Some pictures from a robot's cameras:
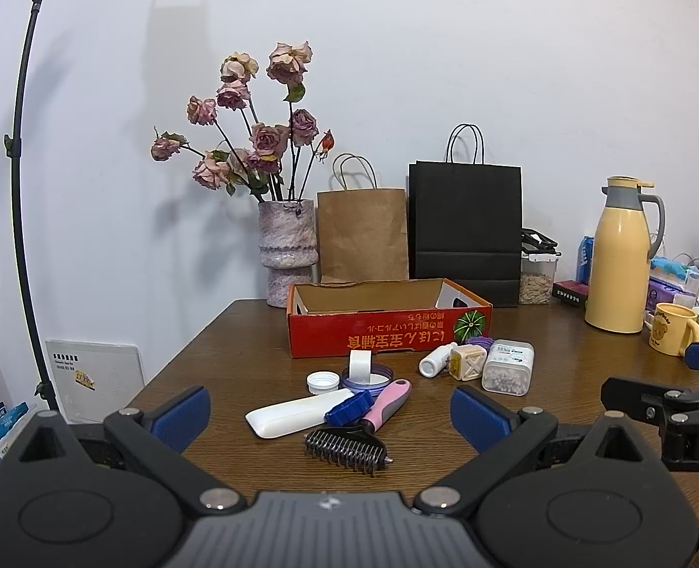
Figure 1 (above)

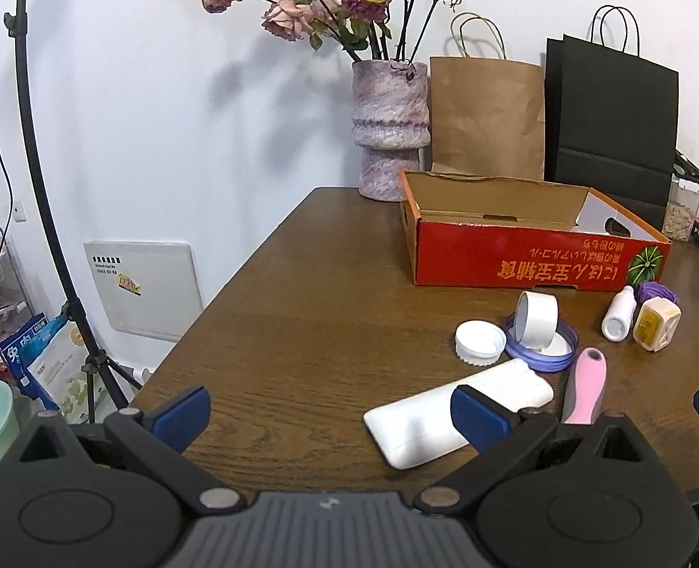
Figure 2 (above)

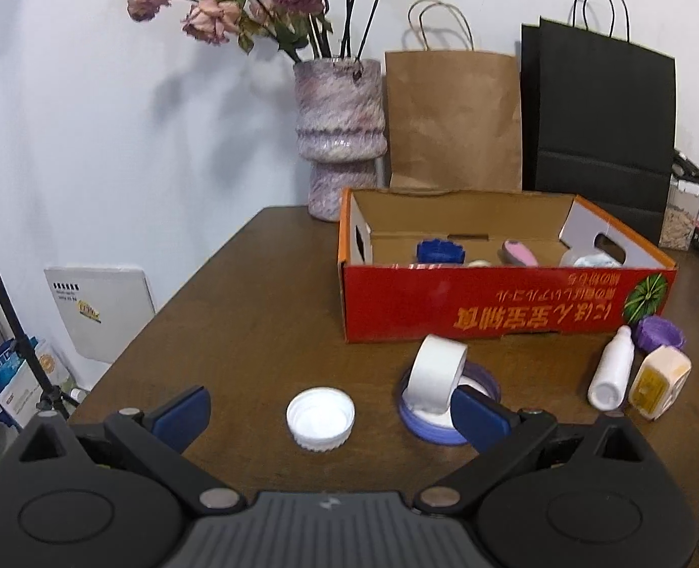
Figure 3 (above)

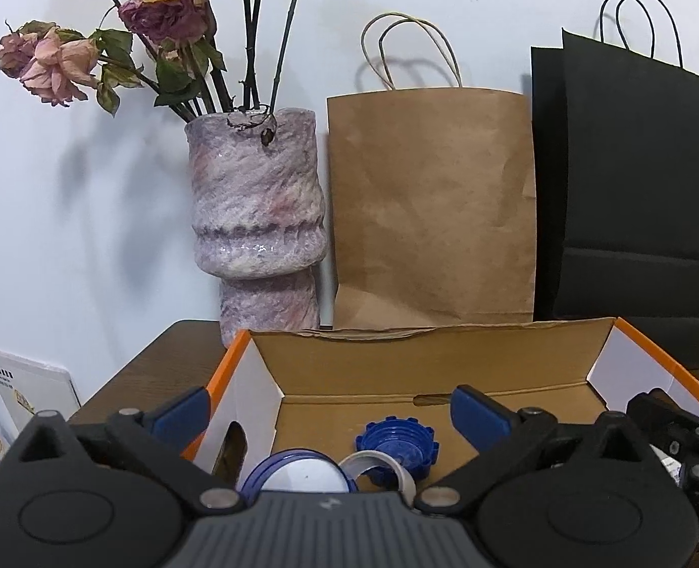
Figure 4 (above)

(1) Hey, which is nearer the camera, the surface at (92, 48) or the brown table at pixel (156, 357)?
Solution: The surface at (92, 48)
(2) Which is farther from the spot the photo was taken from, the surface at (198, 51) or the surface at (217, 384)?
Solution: The surface at (198, 51)
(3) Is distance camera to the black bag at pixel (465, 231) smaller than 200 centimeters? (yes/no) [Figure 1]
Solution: Yes
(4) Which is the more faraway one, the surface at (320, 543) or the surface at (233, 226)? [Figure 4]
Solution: The surface at (233, 226)
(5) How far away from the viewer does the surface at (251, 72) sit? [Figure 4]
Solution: Roughly 26.7 centimeters
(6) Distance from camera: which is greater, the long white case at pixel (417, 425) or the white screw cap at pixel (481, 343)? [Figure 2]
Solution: The white screw cap
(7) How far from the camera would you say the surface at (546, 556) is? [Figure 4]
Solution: Roughly 3.9 centimeters
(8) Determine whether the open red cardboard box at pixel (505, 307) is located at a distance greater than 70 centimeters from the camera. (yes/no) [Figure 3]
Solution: No
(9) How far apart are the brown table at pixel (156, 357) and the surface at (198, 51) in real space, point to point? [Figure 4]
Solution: Roughly 31.8 centimeters
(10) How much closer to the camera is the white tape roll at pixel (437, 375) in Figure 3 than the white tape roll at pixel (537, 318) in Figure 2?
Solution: 5.1 centimeters
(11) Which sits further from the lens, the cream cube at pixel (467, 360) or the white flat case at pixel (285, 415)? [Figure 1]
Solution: The cream cube
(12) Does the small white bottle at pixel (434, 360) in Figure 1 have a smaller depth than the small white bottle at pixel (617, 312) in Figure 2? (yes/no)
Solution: No
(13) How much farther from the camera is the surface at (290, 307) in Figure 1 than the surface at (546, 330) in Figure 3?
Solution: 29.4 centimeters
